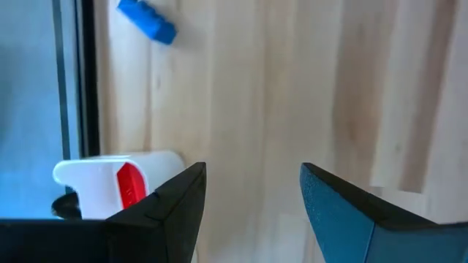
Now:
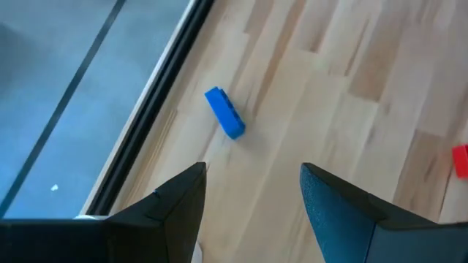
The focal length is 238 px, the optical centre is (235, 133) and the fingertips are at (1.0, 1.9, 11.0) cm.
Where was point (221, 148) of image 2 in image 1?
[162, 56]
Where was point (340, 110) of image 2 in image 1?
out of view
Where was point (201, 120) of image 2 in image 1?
[134, 38]
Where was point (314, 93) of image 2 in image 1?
out of view
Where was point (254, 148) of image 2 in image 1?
[191, 45]
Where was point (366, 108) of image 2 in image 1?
out of view
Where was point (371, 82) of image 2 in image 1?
out of view
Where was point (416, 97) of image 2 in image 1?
out of view
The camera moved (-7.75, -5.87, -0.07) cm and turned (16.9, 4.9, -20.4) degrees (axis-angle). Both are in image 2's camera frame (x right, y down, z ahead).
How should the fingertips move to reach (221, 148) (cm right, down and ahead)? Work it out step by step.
In image 1: (162, 56)
Lens distortion: small
Without the rotation = (162, 56) rotated by (-16.9, -4.9, 20.4) degrees = (163, 103)
Disparity in x = 163 - 221 = -58 px
Pixels from centre = 163 - 235 = -72 px
Depth = (focal length * move right - pixels from centre * move ahead) / disparity = (238 * (-7.75) - (-72) * (-0.07)) / (-58) = (-1844.5 - 5.04) / (-58) = -1849.54 / (-58) = 31.9 cm
Right of the camera = (x - centre x) * depth / focal length = (221 - 235) * 31.9 / 238 = -1.9 cm
Down from the camera = (y - centre y) * depth / focal length = (148 - 133) * 31.9 / 238 = 2.0 cm
Offset = (right, down, depth) - fingertips = (-1.9, 2.0, 31.9) - (1.0, 1.9, 11.0) = (-2.9, 0.1, 20.9) cm
Would closing now pinch that exact spot? no
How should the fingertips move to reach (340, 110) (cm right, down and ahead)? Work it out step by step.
In image 1: out of view, so can't triangulate
Estimated depth ~ 29.2 cm
Right of the camera = (x - centre x) * depth / focal length = (340 - 235) * 29.2 / 238 = 12.9 cm
Down from the camera = (y - centre y) * depth / focal length = (110 - 133) * 29.2 / 238 = -2.8 cm
Offset = (right, down, depth) - fingertips = (12.9, -2.8, 29.2) - (1.0, 1.9, 11.0) = (11.9, -4.7, 18.2) cm
Would closing now pinch that exact spot? no
